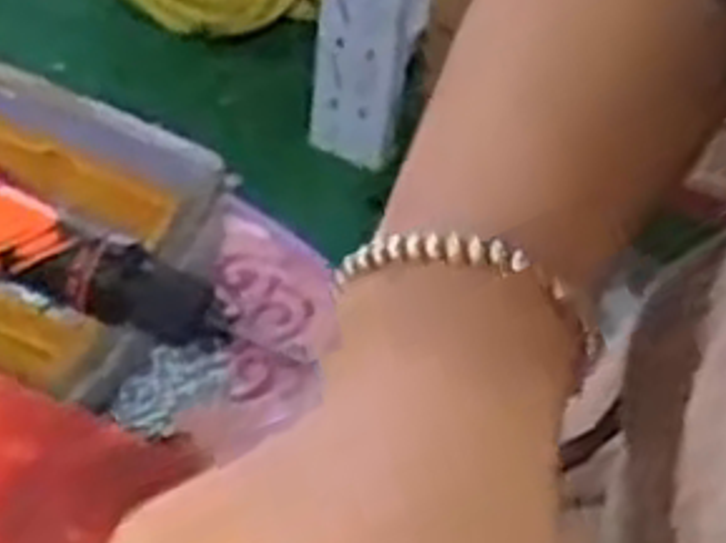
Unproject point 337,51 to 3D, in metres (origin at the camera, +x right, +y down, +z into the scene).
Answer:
(-0.024, -0.207, 1.499)

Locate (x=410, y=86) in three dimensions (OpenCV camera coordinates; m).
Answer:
(0.047, -0.180, 1.558)

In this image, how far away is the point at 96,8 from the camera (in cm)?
175.5

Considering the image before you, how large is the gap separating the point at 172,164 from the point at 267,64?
2.924 ft

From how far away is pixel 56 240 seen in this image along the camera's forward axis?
0.73 m

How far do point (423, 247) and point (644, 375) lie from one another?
0.260 feet

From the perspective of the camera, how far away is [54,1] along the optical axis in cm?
177.4

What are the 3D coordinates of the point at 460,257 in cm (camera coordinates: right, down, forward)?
(2.0, -0.3, 32.9)

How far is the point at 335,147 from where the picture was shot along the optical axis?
161.2 cm

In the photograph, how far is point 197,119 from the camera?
1.65m

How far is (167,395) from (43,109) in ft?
0.53

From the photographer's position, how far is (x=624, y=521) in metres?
0.38

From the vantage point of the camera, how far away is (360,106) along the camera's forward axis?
154.3cm

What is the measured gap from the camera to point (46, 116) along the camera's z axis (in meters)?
0.82

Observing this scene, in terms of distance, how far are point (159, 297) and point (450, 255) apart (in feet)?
1.39

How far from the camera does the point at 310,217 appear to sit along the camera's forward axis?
63.96 inches
